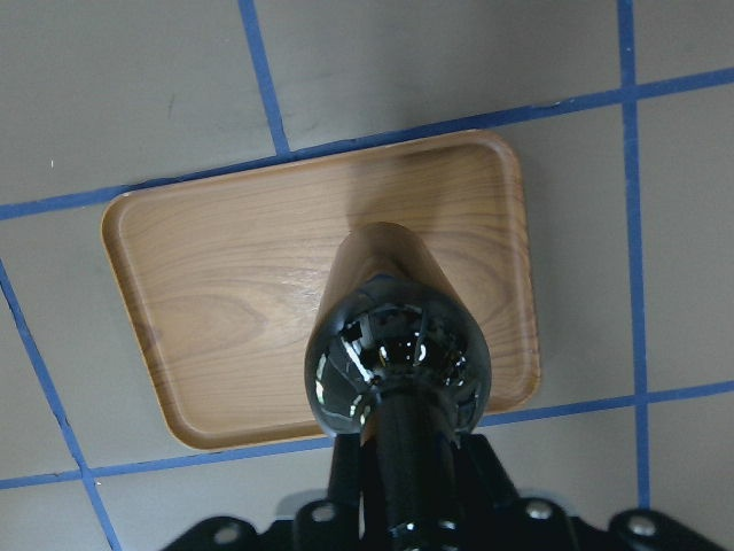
Please compare point [674, 491] and point [388, 155] and say which is nearer to the camera.
point [388, 155]
Please compare point [678, 357] and point [329, 53] and say which is nearer to the camera.
point [329, 53]
Please compare point [700, 224] and point [621, 441] and say which is nearer to the camera.
point [700, 224]
